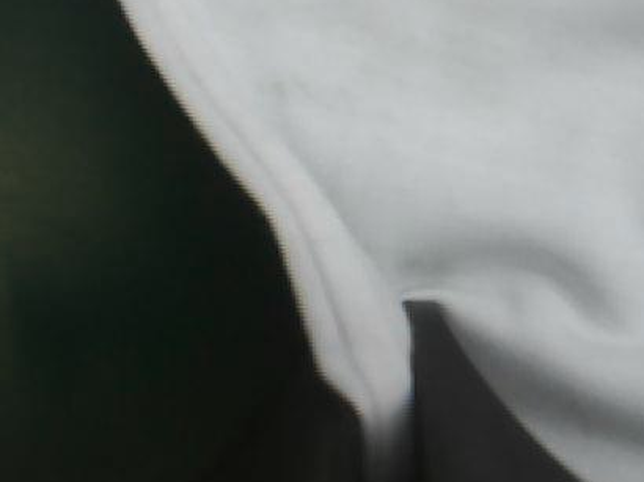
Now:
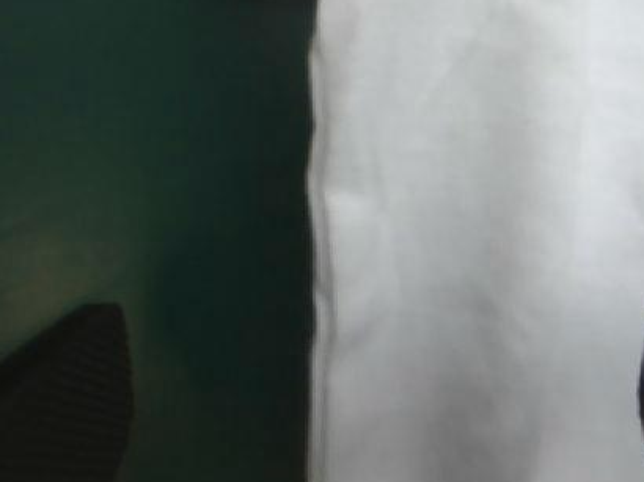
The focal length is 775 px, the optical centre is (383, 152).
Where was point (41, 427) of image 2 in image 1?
on the gripper
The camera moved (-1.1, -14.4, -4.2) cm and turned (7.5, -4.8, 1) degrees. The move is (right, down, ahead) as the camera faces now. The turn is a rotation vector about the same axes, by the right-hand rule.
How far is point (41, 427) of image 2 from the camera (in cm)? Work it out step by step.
Match in image 1: it moves with the camera, so can't triangulate
Depth ≈ 9.3 cm
